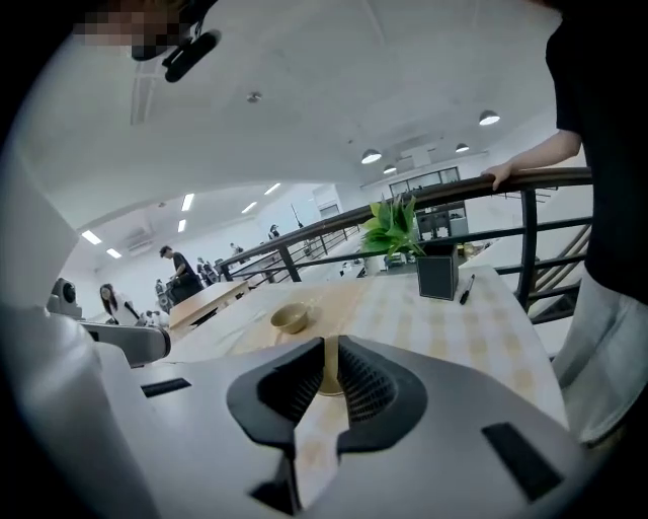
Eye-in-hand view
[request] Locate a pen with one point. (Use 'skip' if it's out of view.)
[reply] [465, 296]
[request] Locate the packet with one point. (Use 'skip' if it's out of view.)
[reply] skip
